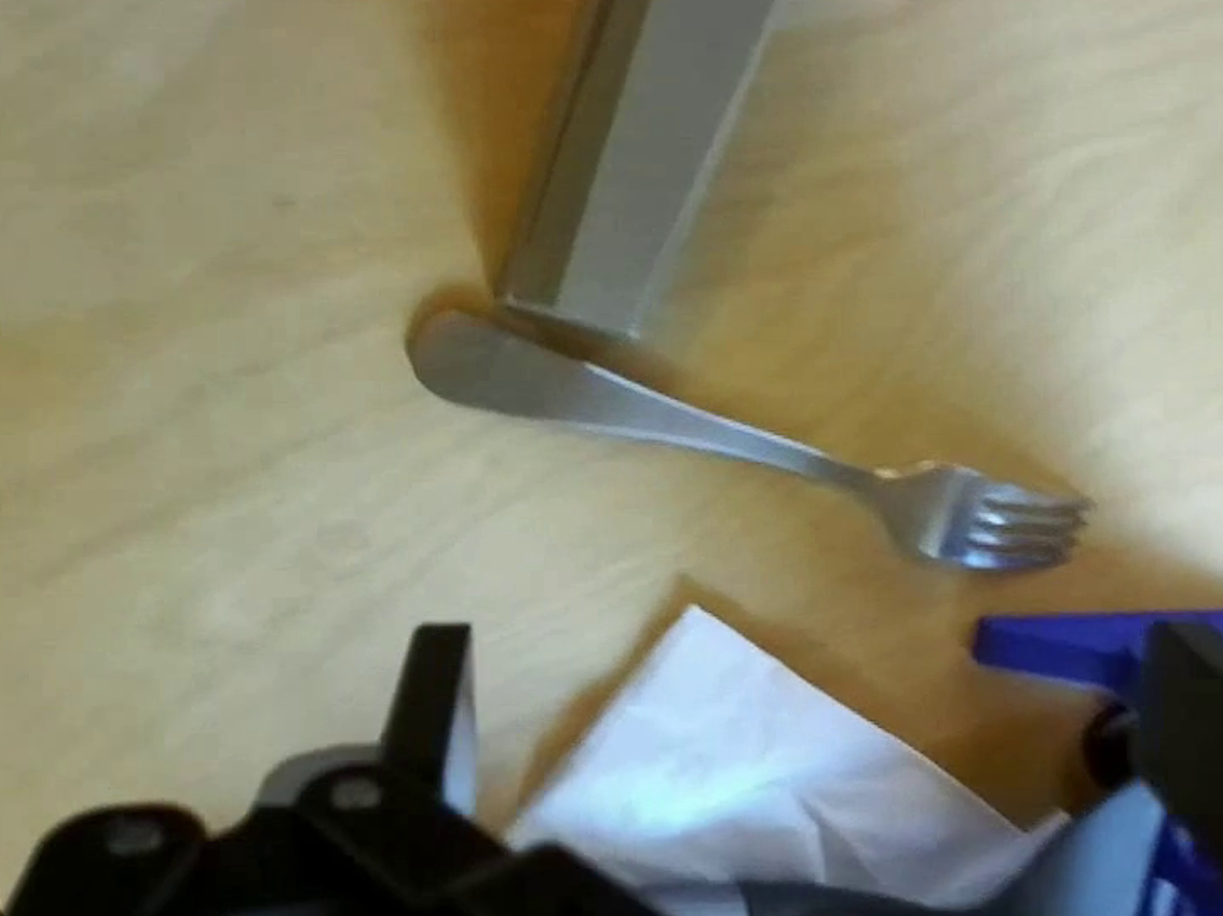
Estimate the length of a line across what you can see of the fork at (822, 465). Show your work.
Physical span ~ 20.8 cm
Opposite edges: (418, 330), (1073, 550)
Span in pixels = sqrt((1073 - 418)**2 + (550 - 330)**2) = 691 px
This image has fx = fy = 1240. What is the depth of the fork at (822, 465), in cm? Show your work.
Distance = focal length * physical span / span in pixels = 1240 * 20.8 / 691 = 37.3 cm
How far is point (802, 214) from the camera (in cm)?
33.6
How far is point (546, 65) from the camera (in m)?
0.311
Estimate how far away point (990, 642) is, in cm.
39.2
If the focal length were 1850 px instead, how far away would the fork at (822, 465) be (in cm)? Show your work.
Distance = focal length * physical span / span in pixels = 1850 * 20.8 / 691 = 55.7 cm
